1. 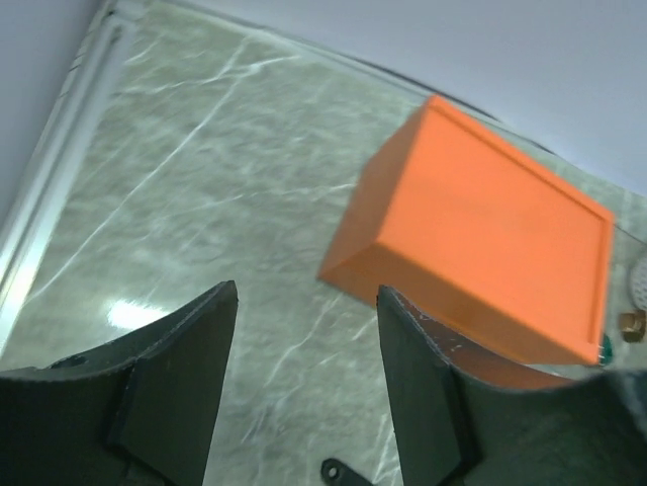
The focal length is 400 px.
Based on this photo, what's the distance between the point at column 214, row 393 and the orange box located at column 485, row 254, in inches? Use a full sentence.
The point at column 214, row 393 and the orange box located at column 485, row 254 sit about 10.9 inches from each other.
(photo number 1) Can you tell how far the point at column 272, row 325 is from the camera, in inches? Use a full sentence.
The camera is separated from the point at column 272, row 325 by 15.9 inches.
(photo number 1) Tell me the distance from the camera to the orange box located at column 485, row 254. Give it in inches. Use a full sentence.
The camera sees the orange box located at column 485, row 254 at a depth of 13.2 inches.
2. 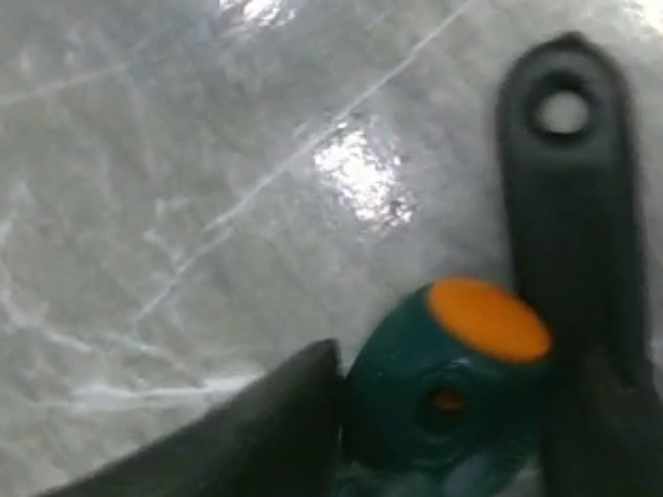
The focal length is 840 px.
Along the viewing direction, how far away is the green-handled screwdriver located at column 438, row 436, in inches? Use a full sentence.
The distance from the camera to the green-handled screwdriver located at column 438, row 436 comes out to 5.1 inches.
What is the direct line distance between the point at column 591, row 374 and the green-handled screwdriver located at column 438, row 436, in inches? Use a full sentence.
A string stretched from the point at column 591, row 374 to the green-handled screwdriver located at column 438, row 436 would measure 1.0 inches.
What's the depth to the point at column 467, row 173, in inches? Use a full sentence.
The z-distance from the camera to the point at column 467, row 173 is 6.1 inches.
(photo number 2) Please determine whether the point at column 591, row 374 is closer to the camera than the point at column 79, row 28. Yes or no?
Yes
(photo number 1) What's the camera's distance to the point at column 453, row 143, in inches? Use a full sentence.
The estimated depth of the point at column 453, row 143 from the camera is 14.0 inches.
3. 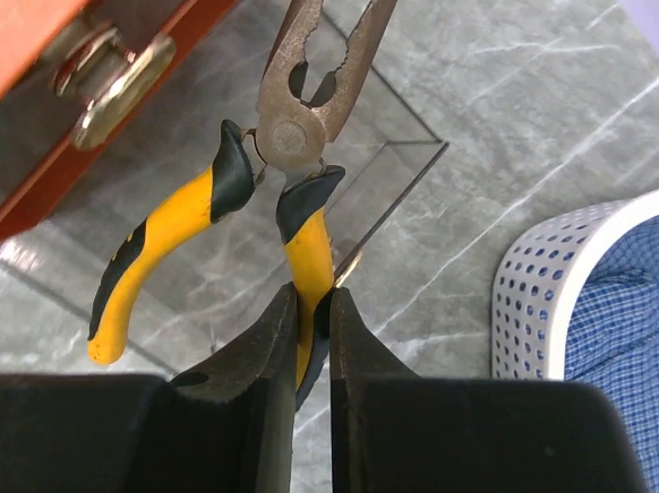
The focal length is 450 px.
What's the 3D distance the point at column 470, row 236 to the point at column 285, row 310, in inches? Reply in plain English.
Straight-line distance, the point at column 470, row 236 to the point at column 285, row 310: 8.2 inches.
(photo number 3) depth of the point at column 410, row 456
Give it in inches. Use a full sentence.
The distance between the lens and the point at column 410, row 456 is 1.2 inches.
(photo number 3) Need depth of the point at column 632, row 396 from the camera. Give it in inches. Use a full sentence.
The point at column 632, row 396 appears at a camera distance of 11.9 inches.
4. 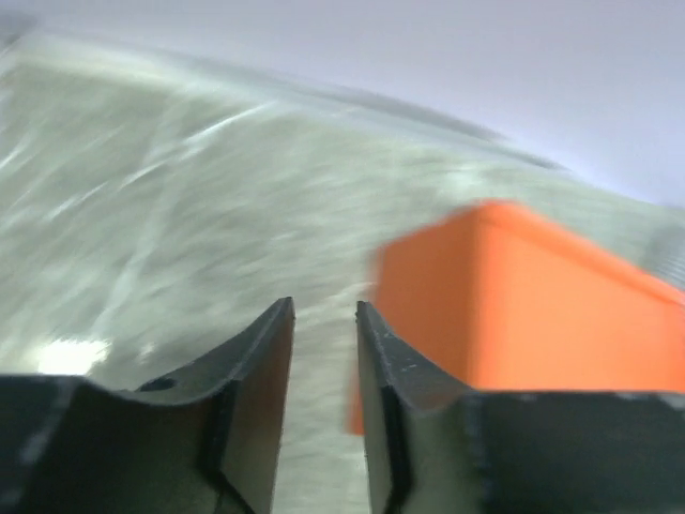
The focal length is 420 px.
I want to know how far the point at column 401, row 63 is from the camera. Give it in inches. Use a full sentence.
From the viewpoint of this photo, the point at column 401, row 63 is 15.7 inches away.
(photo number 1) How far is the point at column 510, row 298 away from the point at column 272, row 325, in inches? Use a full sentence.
The point at column 510, row 298 and the point at column 272, row 325 sit about 8.8 inches from each other.
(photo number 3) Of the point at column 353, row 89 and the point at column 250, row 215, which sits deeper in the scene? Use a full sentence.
Of the pair the point at column 353, row 89 and the point at column 250, row 215, the one farther out is the point at column 250, row 215.
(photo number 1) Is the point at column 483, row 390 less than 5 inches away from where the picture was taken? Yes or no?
Yes
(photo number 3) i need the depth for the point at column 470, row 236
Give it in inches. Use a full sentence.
The distance between the lens and the point at column 470, row 236 is 11.7 inches.
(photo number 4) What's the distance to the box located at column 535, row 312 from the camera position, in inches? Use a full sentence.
Relative to the camera, the box located at column 535, row 312 sits at a depth of 10.4 inches.
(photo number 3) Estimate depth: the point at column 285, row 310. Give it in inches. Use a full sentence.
The distance from the camera to the point at column 285, row 310 is 4.7 inches.
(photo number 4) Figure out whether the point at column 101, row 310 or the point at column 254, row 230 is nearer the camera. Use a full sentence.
The nearer to the camera, of the point at column 254, row 230 and the point at column 101, row 310, is the point at column 101, row 310.
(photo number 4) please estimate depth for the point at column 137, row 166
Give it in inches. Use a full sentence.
Measured from the camera, the point at column 137, row 166 is 12.3 inches away.
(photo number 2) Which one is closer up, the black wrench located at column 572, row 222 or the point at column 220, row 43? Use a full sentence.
In the comparison between the black wrench located at column 572, row 222 and the point at column 220, row 43, the closer to the camera is the black wrench located at column 572, row 222.
